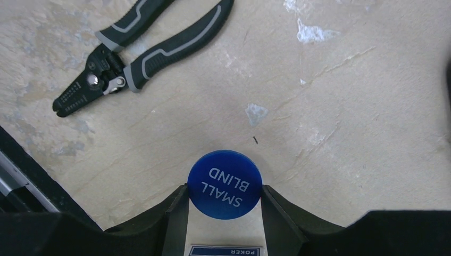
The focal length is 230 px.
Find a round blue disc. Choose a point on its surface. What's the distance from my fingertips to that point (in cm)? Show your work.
Where the fingertips would meet: pixel (225, 188), depth ≈ 14.6 cm
Round blue disc: pixel (225, 184), depth ≈ 14.5 cm
Forward = object depth - fingertip depth = 14.5 - 14.6 = -0.1 cm
Right of the fingertips ≈ 0.0 cm
Down from the fingertips ≈ -0.2 cm
Straight-line distance = √(forward² + right² + down²) = √((-0.1)² + 0.0² + (-0.2)²) = 0.2 cm
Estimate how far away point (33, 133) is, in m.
0.216
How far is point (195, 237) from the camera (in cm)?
20.4
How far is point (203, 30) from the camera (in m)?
0.167
